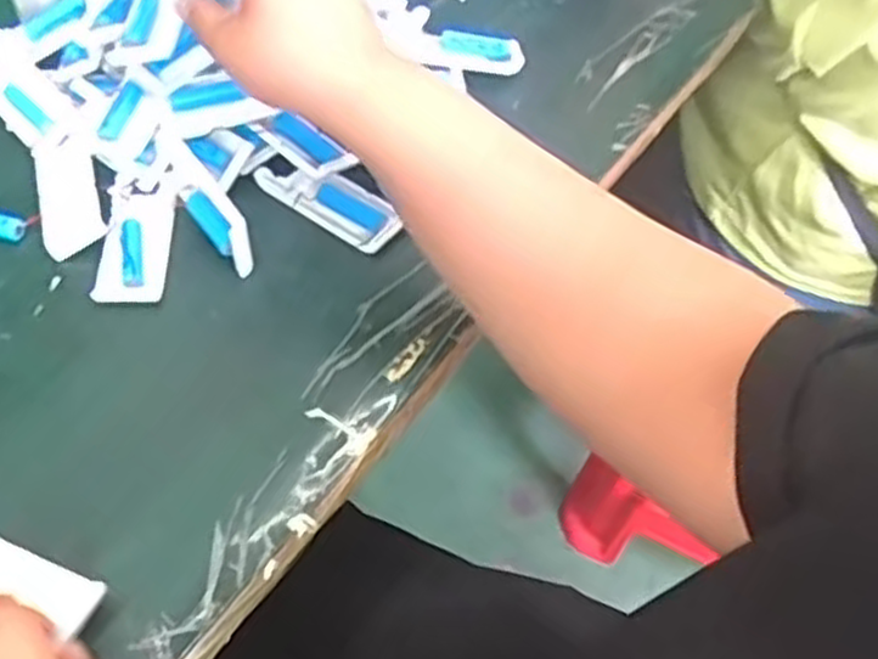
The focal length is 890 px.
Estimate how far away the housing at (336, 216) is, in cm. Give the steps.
Endpoints: (261, 166), (389, 242)
Physical span ≈ 9.5 cm
Span in pixels = √((389 − 261)² + (242 − 166)²) = 149 px
Depth = focal length × physical span / span in pixels = 890 × 9.5 / 149 = 56.7 cm
